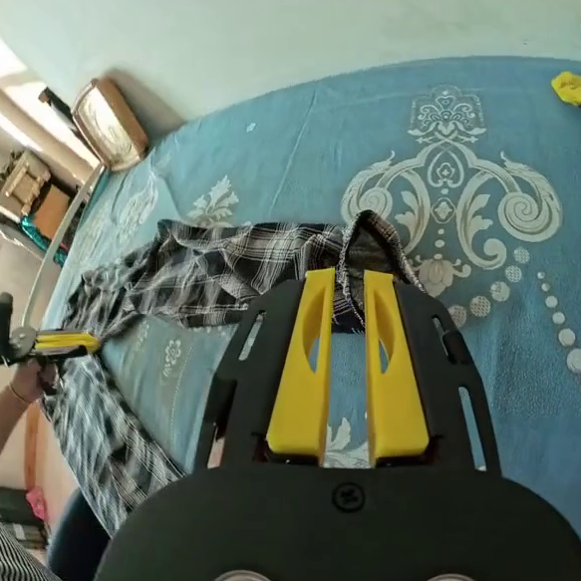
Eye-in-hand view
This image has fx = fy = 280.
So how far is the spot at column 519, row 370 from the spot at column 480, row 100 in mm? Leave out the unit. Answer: 406
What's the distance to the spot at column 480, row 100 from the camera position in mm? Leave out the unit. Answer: 310
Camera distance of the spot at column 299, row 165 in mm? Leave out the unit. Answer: 458
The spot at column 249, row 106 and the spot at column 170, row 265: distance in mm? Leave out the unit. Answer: 478
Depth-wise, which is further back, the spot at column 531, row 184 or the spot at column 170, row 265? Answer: spot at column 170, row 265
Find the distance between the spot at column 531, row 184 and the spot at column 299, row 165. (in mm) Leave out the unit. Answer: 360
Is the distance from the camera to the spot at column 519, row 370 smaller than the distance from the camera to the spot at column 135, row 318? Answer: Yes
